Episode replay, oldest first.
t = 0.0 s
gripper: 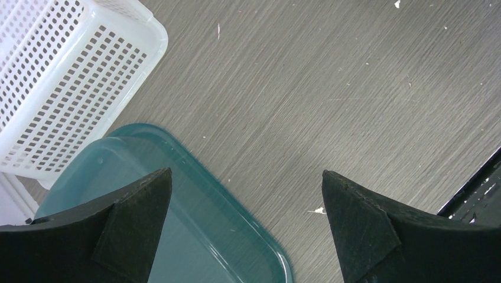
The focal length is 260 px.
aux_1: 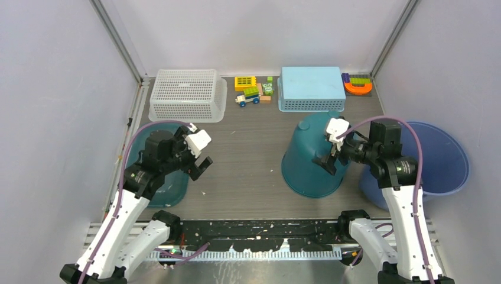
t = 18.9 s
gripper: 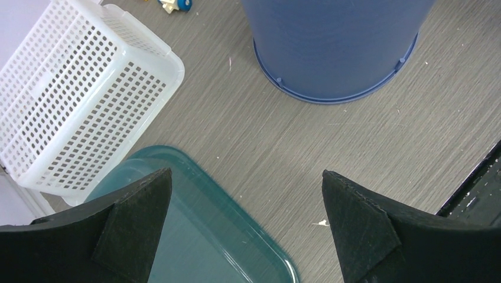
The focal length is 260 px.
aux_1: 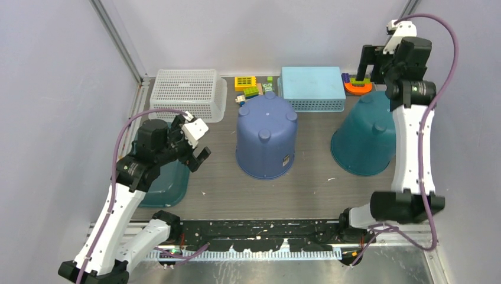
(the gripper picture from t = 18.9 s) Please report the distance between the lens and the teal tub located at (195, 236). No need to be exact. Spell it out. Thirty-three centimetres.
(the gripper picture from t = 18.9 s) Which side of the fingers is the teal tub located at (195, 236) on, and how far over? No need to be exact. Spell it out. Left by seven centimetres.
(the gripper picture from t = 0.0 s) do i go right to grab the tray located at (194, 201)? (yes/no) No.
